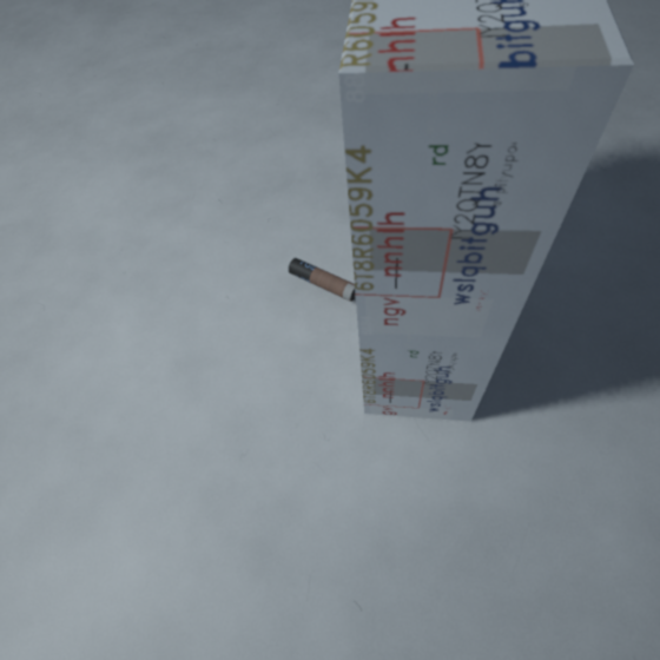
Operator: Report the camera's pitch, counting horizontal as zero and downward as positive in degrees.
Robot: 57 deg
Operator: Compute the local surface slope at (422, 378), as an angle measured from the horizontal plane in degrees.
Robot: 90 deg
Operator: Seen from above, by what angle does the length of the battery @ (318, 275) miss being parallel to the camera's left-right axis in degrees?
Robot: 33 deg
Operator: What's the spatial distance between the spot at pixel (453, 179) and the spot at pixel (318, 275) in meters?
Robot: 0.166 meters
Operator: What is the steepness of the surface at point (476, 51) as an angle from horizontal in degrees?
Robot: 0 deg
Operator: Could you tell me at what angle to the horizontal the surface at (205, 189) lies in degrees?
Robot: 0 deg
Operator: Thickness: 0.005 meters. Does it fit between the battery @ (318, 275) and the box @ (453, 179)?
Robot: yep
